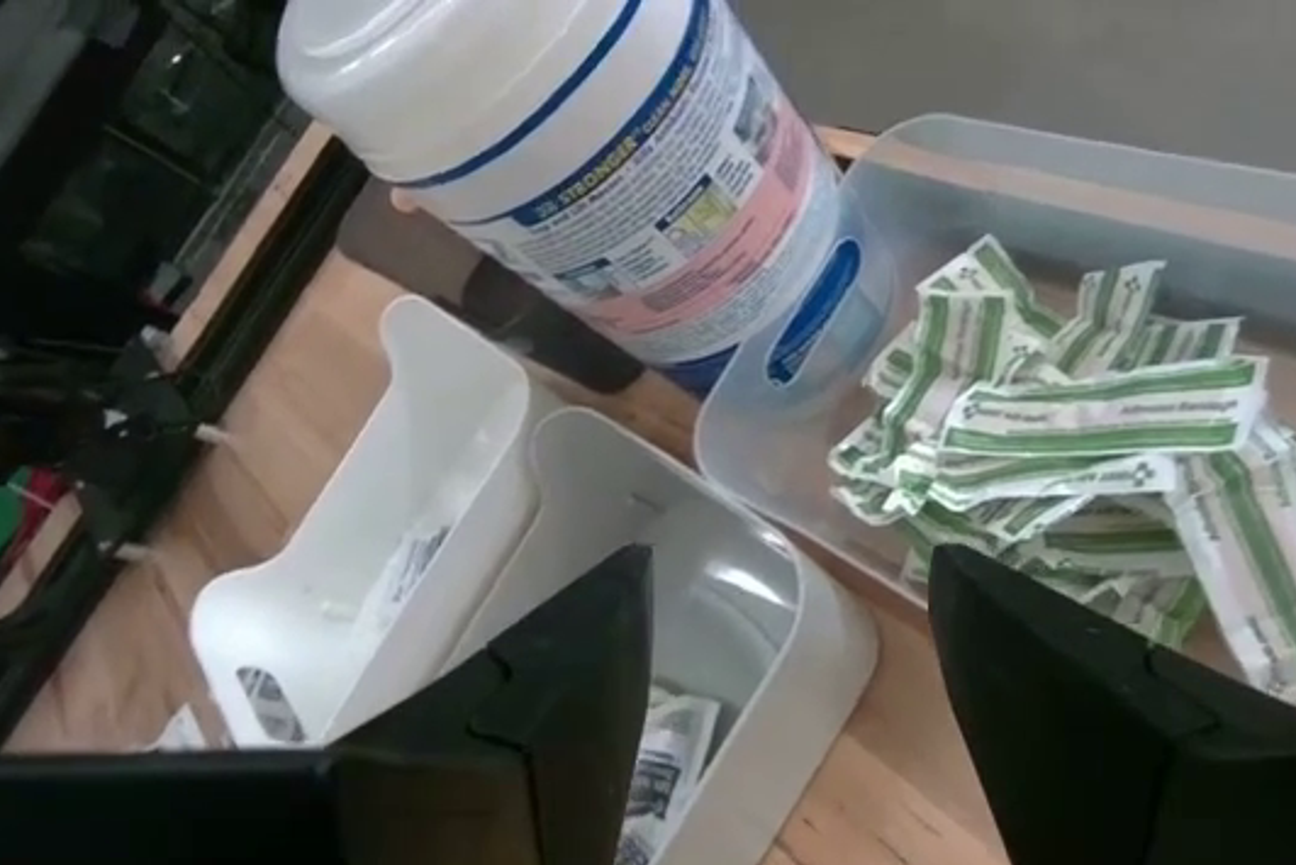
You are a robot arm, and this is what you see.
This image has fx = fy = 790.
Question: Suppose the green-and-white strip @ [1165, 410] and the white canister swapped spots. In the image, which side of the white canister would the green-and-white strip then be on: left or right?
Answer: left

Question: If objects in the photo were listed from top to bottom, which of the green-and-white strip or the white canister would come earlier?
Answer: the white canister

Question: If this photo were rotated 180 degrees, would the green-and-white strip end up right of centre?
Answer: no

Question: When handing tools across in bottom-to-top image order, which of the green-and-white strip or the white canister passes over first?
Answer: the green-and-white strip

